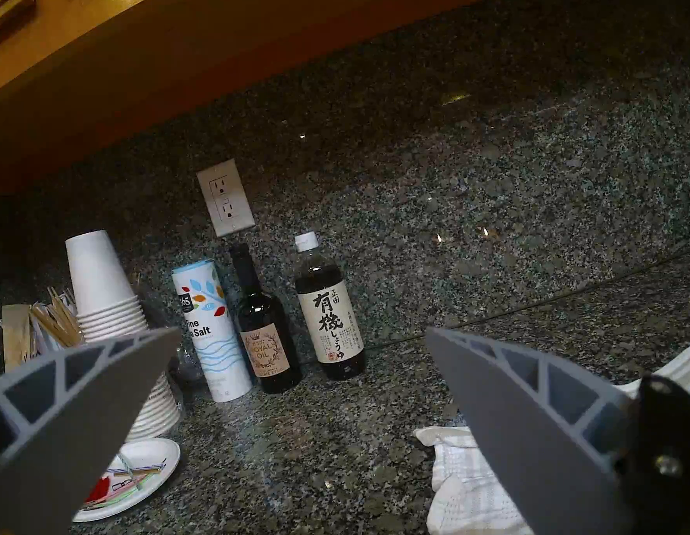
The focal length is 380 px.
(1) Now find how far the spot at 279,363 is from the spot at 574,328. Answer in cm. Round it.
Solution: 38 cm
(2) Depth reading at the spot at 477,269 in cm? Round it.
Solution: 58 cm
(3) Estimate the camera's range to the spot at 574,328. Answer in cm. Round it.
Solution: 47 cm
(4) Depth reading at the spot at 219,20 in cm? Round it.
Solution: 36 cm
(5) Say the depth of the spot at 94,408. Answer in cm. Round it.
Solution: 7 cm
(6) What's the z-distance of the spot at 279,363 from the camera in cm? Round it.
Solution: 54 cm
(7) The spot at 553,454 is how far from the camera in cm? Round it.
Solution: 7 cm
